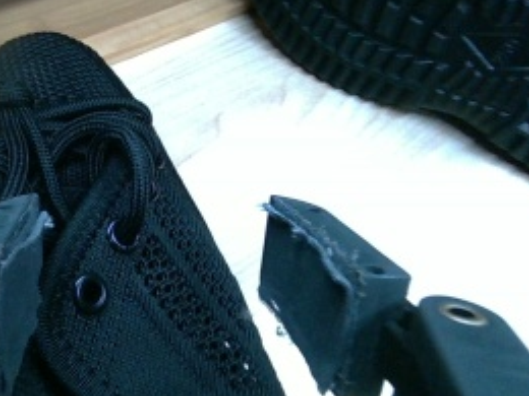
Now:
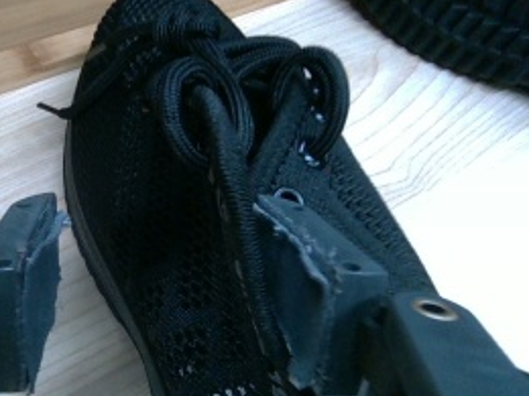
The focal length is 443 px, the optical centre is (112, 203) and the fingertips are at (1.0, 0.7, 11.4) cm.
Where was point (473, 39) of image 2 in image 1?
[372, 65]
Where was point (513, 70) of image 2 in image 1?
[413, 94]
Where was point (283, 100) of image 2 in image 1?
[99, 176]
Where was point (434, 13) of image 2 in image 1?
[334, 41]
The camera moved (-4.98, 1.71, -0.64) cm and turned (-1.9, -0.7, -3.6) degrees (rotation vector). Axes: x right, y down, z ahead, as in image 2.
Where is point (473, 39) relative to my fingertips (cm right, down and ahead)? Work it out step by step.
In image 1: (372, 65)
Lens distortion: small
Without the rotation = (372, 65) rotated by (1.9, 0.7, 3.6) degrees = (391, 65)
Parallax in x = 391 - 473 = -82 px
Pixels from centre = 391 - 112 = 279 px
Depth = (focal length * move right - pixels from centre * move ahead) / parallax = (443 * (-4.98) - 279 * (-0.64)) / (-82) = (-2206.14 - (-178.56)) / (-82) = -2027.58 / (-82) = 24.7 cm
Right of the camera ≈ 20.3 cm
Down from the camera ≈ -9.3 cm
From the fingertips = (right, down, depth) - fingertips = (20.3, -9.3, 24.7) - (1.0, 0.7, 11.4) = (19.3, -10.0, 13.3) cm
If I closed now, would that point be between the fingertips? no
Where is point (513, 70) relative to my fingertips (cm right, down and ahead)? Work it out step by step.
In image 1: (413, 94)
Lens distortion: small
Without the rotation = (413, 94) rotated by (1.9, 0.7, 3.6) degrees = (430, 97)
Parallax in x = 430 - 513 = -83 px
Pixels from centre = 430 - 112 = 318 px
Depth = (focal length * move right - pixels from centre * move ahead) / parallax = (443 * (-4.98) - 318 * (-0.64)) / (-83) = (-2206.14 - (-203.52)) / (-83) = -2002.62 / (-83) = 24.1 cm
Right of the camera ≈ 22.0 cm
Down from the camera ≈ -7.4 cm
From the fingertips = (right, down, depth) - fingertips = (22.0, -7.4, 24.1) - (1.0, 0.7, 11.4) = (21.0, -8.1, 12.7) cm
If I closed now, would that point be between the fingertips? no
